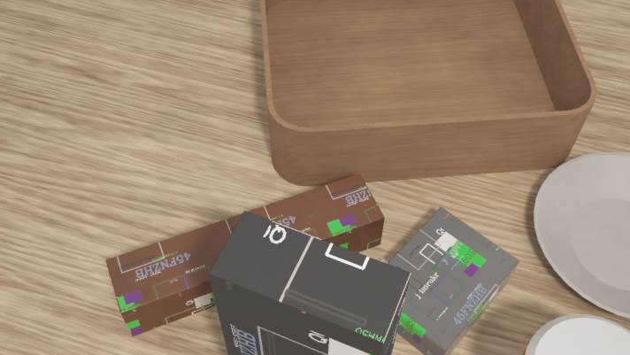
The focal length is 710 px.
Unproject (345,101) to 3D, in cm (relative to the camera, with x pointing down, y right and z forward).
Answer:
(-6.6, 2.7, 61.8)

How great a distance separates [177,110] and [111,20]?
134 mm

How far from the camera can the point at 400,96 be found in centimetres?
62.2

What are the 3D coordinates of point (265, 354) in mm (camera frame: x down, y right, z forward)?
(94, -26, 380)

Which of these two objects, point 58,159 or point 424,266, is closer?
point 424,266

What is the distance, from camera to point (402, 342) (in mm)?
494

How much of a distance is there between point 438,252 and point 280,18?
29.5 cm

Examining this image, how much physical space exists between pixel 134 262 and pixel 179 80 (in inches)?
8.20

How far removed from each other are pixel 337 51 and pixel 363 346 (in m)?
0.39

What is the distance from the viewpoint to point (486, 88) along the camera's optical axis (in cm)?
62.8

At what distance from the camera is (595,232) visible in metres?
0.54

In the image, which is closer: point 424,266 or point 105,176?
point 424,266

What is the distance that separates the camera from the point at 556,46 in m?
0.60

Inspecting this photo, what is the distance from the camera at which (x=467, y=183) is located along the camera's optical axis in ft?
1.88

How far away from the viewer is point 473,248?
505 millimetres

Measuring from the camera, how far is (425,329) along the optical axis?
18.47 inches
